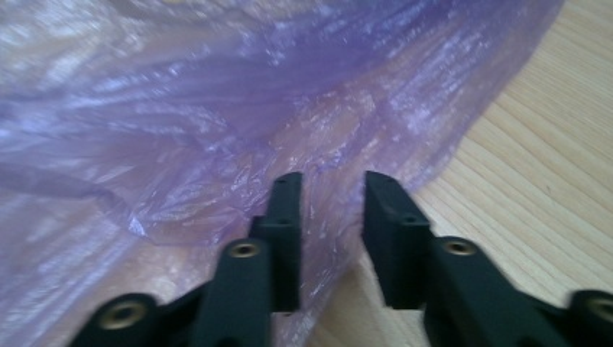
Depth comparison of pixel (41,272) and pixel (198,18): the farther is pixel (198,18).
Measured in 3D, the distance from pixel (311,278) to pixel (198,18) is 16 cm.
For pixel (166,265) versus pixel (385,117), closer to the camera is pixel (166,265).
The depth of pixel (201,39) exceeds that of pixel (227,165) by 6 cm.
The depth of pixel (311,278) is 11 cm.
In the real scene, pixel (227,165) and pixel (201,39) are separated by 10 cm, point to point.
